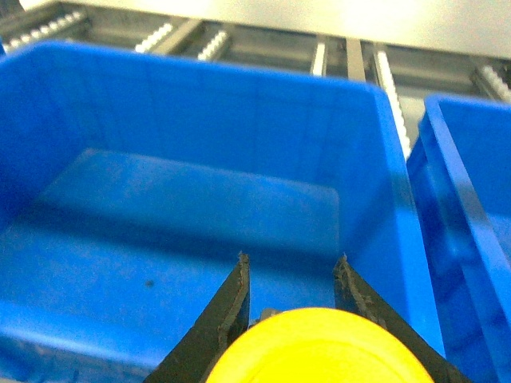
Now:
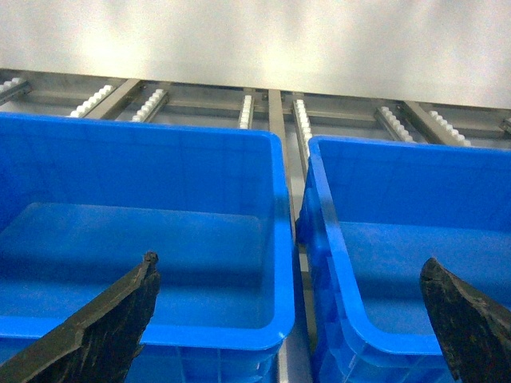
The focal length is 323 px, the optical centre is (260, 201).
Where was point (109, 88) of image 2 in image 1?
[169, 27]
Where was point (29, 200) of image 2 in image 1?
[84, 145]
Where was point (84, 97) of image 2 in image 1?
[143, 37]
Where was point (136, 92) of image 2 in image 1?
[197, 34]
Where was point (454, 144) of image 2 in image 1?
out of view
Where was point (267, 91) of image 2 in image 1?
[344, 39]
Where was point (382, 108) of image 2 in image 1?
[484, 68]
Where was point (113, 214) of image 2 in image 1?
[171, 169]
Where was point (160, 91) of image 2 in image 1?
[223, 34]
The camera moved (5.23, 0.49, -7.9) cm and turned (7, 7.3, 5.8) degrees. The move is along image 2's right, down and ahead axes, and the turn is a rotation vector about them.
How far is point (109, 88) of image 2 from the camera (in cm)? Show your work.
Same point in image 1: (169, 27)
Lens distortion: small
Corrected for the turn = (169, 27) rotated by (-7, -7.3, -5.8) degrees = (114, 80)
Disparity in y = 80 - 88 = -8 px, too small to triangulate
Depth ≈ 99.2 cm
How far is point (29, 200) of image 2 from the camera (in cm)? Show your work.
Same point in image 1: (84, 145)
Lens distortion: small
Corrected for the turn = (84, 145) rotated by (-7, -7.3, -5.8) degrees = (25, 203)
Disparity in x = 25 - 29 = -4 px, too small to triangulate
Depth ≈ 53.2 cm
